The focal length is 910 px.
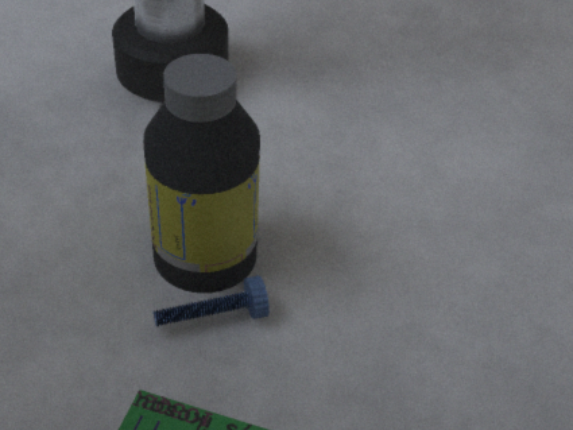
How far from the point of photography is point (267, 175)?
19.34 inches

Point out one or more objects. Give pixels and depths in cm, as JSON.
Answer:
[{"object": "bolt", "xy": [220, 305], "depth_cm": 41.0}, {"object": "bottle", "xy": [202, 178], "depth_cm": 37.9}]

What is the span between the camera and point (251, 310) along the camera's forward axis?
41.6 cm

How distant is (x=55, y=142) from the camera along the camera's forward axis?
50.4 cm

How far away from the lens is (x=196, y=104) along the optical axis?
36.5 cm

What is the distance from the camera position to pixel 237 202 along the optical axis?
0.397m

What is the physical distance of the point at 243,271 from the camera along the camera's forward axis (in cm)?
43.3

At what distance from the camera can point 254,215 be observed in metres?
0.416

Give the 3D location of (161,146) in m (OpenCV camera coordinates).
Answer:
(-0.053, -0.029, 0.380)

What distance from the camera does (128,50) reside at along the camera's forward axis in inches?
20.23

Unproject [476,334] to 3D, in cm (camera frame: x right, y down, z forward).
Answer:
(8.7, 5.5, 42.0)
